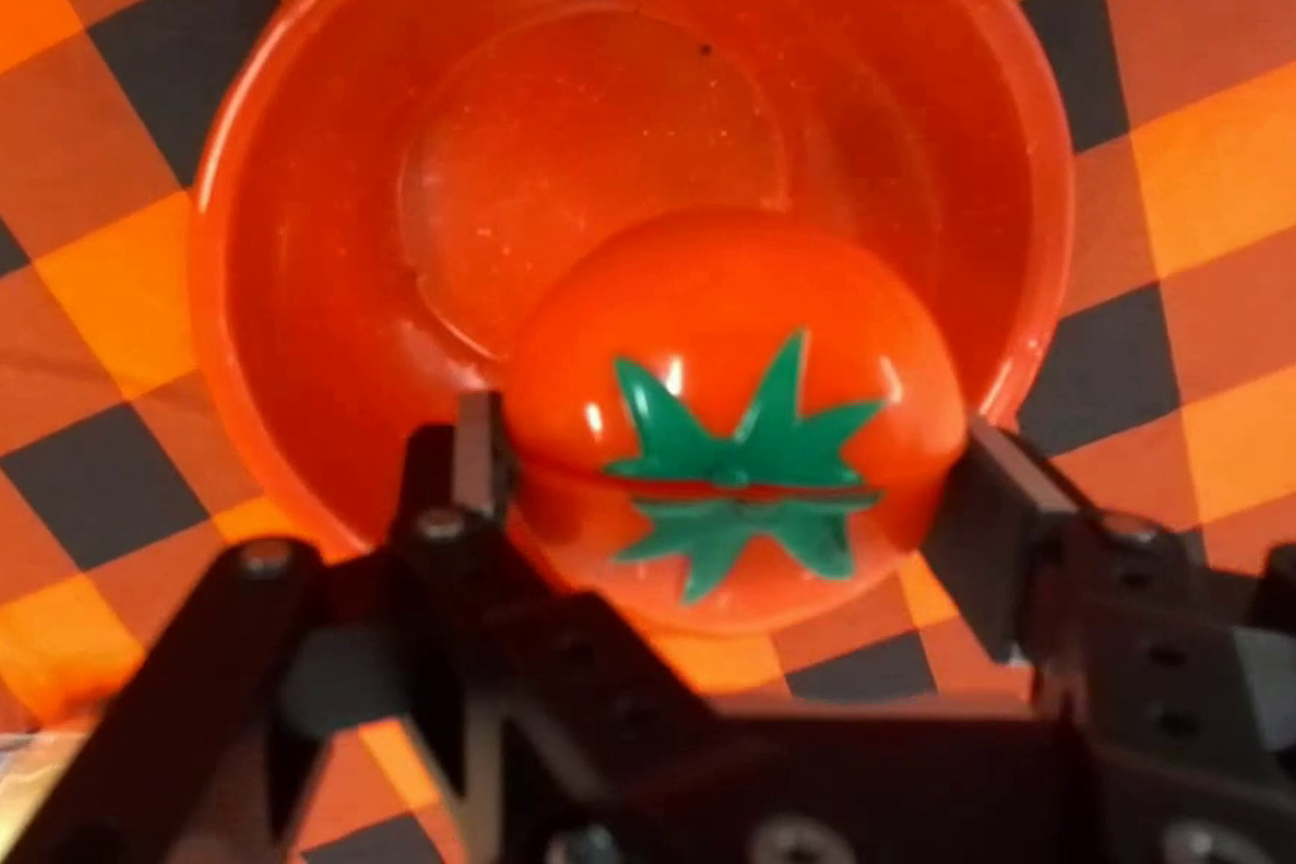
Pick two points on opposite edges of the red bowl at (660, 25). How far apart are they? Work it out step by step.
Real size ~ 14.9 cm
Edges: (191, 243), (1051, 77)
Size in pixels = sqrt((1051 - 191)**2 + (243 - 77)**2) = 876 px
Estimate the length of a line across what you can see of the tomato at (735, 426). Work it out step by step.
Real size ~ 6.0 cm
Edges: (520, 333), (932, 512)
Size in pixels = sqrt((932 - 520)**2 + (512 - 333)**2) = 449 px
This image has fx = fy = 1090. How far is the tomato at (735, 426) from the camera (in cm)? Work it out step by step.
Distance from the camera = focal length * real size / size in pixels = 1090 * 6.0 / 449 = 14.6 cm
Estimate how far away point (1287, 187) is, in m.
0.248
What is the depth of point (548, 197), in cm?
24.6
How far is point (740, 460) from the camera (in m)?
0.138
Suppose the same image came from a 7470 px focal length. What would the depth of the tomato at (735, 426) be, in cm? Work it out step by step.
Distance from the camera = focal length * real size / size in pixels = 7470 * 6.0 / 449 = 99.8 cm
